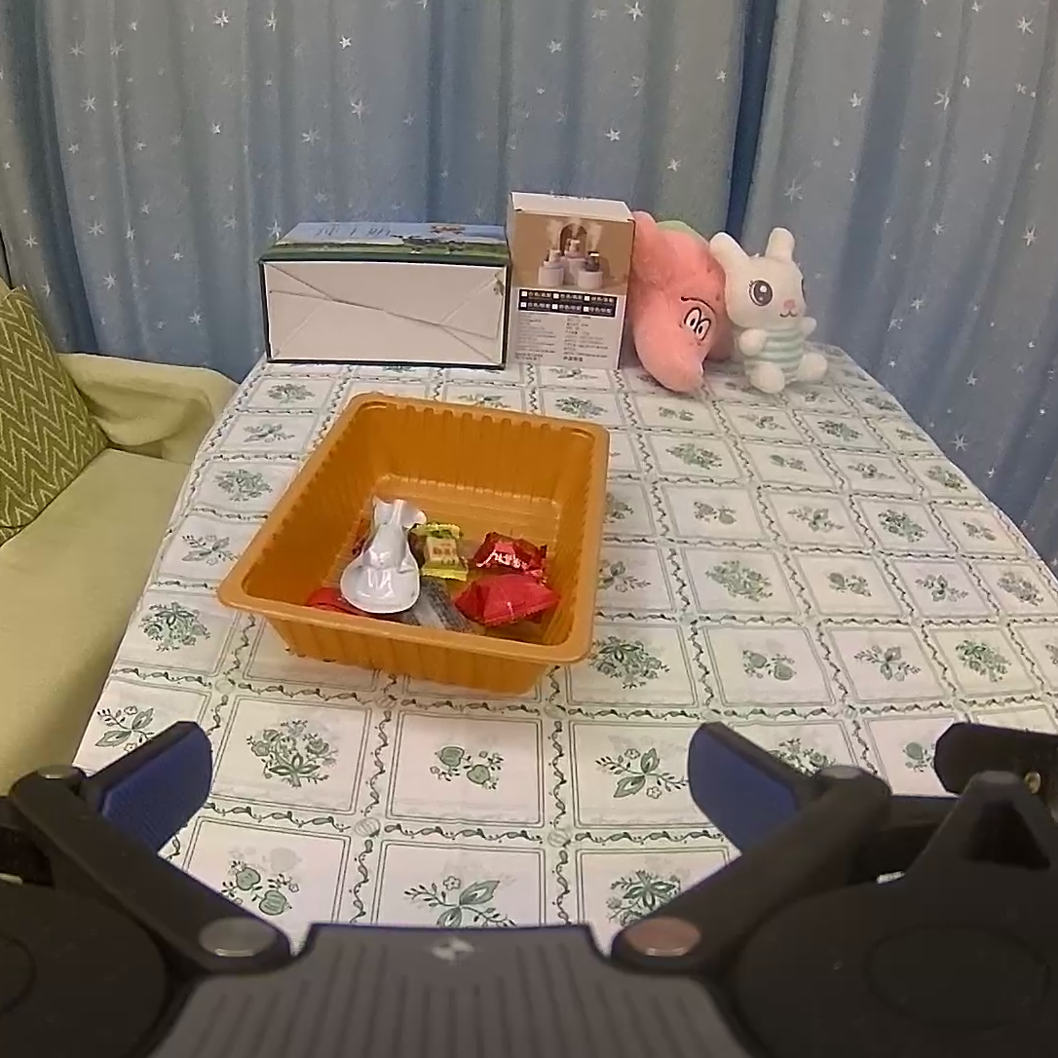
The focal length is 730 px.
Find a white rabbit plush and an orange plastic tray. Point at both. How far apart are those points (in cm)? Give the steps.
White rabbit plush: at (765, 303), depth ≈ 72.7 cm
Orange plastic tray: at (483, 471), depth ≈ 60.2 cm
Gap in the image plane ≈ 38.7 cm
Depth gap = 72.7 - 60.2 = 12.5 cm
Total distance = sqrt(gap in the image plane^2 + depth gap^2) = sqrt(38.7^2 + 12.5^2) = 40.7 cm
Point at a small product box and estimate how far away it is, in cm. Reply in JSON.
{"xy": [349, 290], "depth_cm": 74.9}
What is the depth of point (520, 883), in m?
0.340
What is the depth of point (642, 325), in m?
0.785
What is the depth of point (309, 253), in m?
0.743
